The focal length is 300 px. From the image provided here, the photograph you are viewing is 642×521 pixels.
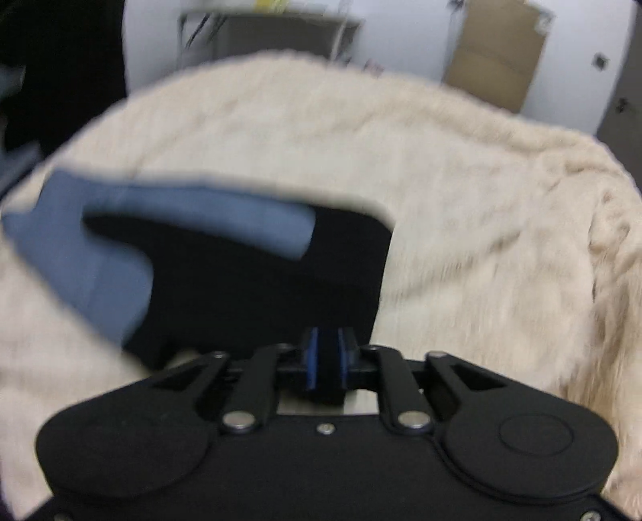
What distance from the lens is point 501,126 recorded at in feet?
1.77

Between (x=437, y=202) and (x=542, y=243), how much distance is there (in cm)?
13.2

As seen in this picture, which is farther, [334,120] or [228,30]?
[228,30]

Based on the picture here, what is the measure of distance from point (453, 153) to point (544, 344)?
349mm

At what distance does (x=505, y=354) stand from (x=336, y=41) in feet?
4.41

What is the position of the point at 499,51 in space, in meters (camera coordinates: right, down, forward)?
(0.704, -0.869, 0.806)

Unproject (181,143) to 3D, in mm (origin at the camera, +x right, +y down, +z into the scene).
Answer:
(-206, -175, 363)

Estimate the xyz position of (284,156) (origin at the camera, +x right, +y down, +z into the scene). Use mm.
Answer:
(-52, -139, 359)

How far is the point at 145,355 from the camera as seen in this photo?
6.03 inches

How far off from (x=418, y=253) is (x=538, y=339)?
0.13 m

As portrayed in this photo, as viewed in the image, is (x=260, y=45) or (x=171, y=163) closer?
(x=171, y=163)

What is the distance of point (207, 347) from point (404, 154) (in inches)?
14.30

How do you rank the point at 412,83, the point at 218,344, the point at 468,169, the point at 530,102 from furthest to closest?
1. the point at 530,102
2. the point at 412,83
3. the point at 468,169
4. the point at 218,344

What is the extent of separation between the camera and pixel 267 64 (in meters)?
0.72

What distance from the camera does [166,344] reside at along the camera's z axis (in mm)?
152

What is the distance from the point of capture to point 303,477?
39mm

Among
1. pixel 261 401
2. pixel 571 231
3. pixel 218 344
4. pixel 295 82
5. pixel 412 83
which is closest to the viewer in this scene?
pixel 261 401

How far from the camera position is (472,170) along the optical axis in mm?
395

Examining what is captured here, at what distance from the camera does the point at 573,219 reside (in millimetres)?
294

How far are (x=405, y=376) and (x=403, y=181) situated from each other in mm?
308

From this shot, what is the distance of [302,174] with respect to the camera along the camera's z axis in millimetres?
330

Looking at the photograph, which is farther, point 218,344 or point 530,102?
point 530,102

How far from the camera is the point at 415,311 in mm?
204
